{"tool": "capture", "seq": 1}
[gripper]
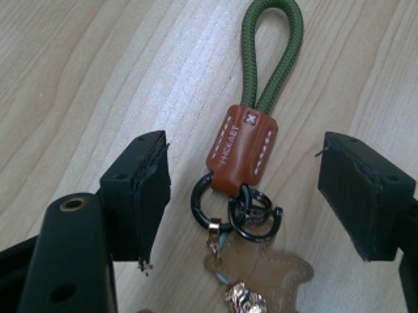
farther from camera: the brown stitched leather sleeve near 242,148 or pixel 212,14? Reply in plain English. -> Given the brown stitched leather sleeve near 242,148 and pixel 212,14, the farther one from the lens is pixel 212,14.
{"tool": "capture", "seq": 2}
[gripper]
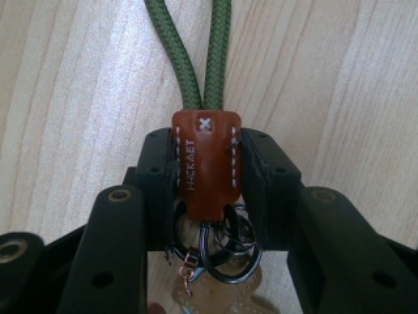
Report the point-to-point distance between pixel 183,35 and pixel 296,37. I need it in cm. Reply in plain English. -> The distance separating pixel 183,35 and pixel 296,37 is roughly 4 centimetres.
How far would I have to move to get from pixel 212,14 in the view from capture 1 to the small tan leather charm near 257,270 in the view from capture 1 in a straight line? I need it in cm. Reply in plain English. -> The 3D distance between pixel 212,14 in the view from capture 1 and the small tan leather charm near 257,270 in the view from capture 1 comes to 13 centimetres.
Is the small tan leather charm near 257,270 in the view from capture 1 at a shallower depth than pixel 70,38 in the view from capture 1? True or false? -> true
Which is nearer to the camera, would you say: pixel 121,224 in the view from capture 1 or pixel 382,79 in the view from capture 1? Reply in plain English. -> Checking pixel 121,224 in the view from capture 1 against pixel 382,79 in the view from capture 1, the one with less depth is pixel 121,224 in the view from capture 1.
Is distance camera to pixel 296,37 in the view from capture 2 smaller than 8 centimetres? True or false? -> false
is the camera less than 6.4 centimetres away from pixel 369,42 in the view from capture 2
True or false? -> false
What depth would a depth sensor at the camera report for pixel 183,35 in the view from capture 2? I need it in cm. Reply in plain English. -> The depth of pixel 183,35 in the view from capture 2 is 11 centimetres.
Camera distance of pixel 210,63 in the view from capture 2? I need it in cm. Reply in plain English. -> The range from the camera to pixel 210,63 in the view from capture 2 is 10 centimetres.
